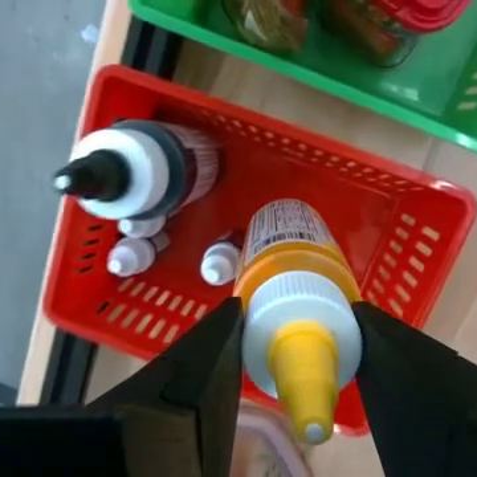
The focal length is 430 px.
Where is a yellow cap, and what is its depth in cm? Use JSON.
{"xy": [302, 349], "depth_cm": 8.4}
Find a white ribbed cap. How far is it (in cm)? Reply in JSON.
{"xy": [220, 263], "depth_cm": 18.9}
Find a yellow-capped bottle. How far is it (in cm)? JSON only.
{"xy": [297, 289], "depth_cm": 9.3}
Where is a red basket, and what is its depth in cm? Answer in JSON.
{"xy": [396, 213], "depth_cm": 21.3}
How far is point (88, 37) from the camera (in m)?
1.008
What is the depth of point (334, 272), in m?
0.108
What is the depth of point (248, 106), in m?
0.214
